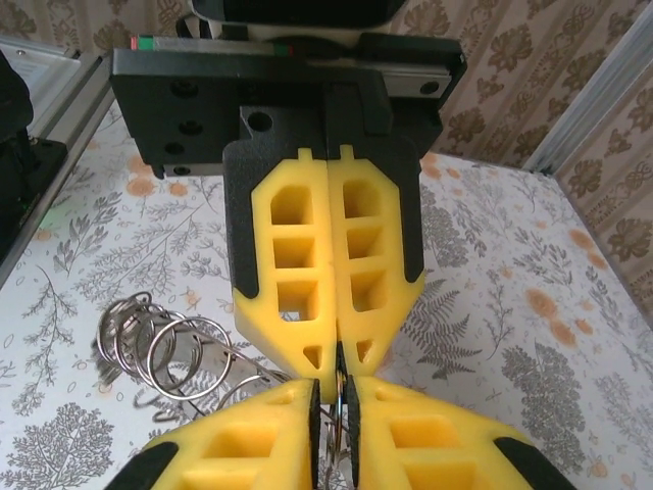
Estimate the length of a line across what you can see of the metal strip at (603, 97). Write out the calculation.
Actual span ≈ 5.6 cm
Opposite edges: (586, 85), (614, 106)
Apparent span = √((614 − 586)² + (106 − 85)²) = 35 px
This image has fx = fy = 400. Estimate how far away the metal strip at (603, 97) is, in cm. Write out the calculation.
Distance = focal length × actual span ÷ apparent span = 400 × 5.6 ÷ 35 = 64.0 cm
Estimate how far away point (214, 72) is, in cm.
10.2
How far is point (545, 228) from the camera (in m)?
0.585
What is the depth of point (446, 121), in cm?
69.7
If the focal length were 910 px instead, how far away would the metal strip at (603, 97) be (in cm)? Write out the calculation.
Distance = focal length × actual span ÷ apparent span = 910 × 5.6 ÷ 35 = 145.6 cm
